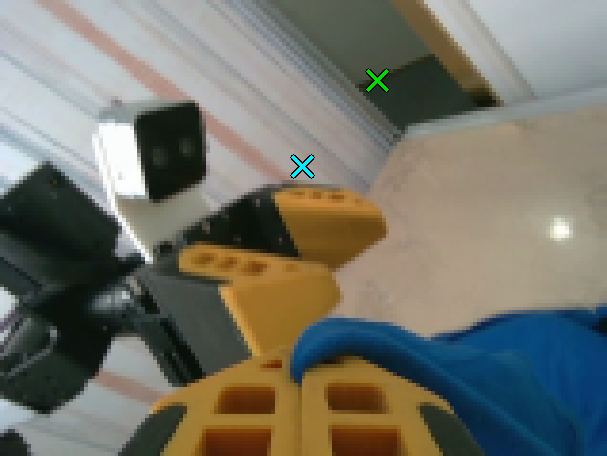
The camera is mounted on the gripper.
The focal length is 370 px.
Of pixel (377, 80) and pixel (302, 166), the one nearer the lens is pixel (302, 166).
